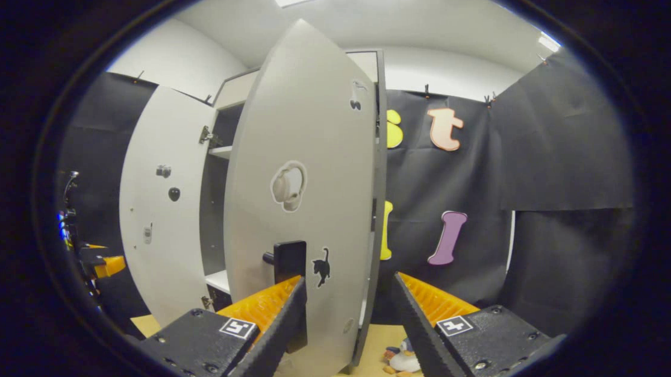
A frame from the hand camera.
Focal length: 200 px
From the camera's point of view, is point (455,241) more than 200 centimetres away? Answer yes or no.
no

Quick one: point (426,212) nearer the lens than point (402,65)? Answer yes or no.
yes

Check whether the distance from the camera to point (388,205) is below 100 centimetres. Answer yes or no.
yes

What is the distance between point (402,65) and point (405,115), measured point to point? Measure in centimetres.
55.9 centimetres

